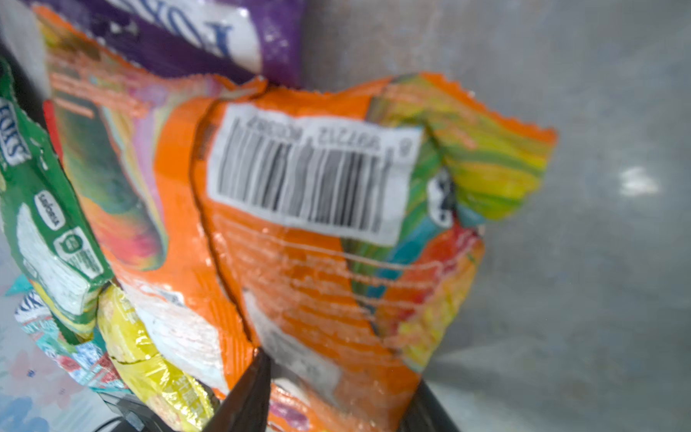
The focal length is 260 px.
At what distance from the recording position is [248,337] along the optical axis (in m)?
0.080

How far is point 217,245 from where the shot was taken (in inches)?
2.58

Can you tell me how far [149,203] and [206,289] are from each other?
0.028m

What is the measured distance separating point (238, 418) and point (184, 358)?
64 mm

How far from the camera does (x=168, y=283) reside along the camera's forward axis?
0.083 metres

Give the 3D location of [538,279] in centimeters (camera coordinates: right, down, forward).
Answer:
(4.6, 1.4, 6.5)

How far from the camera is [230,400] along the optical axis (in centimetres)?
6.2

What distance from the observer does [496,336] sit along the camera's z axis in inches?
2.99

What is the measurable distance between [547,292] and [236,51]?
9.0 centimetres

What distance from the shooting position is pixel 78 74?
5.8 centimetres

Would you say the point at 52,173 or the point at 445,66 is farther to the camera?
the point at 52,173

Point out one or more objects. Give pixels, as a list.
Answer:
- orange packet [300, 267]

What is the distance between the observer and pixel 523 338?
0.073 metres

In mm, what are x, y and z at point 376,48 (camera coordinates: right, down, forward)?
(7, -35, 58)

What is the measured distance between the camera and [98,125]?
6.1 centimetres

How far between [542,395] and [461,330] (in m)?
0.027

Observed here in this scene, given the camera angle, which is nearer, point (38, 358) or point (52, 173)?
point (52, 173)

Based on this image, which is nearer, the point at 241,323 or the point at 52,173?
the point at 241,323
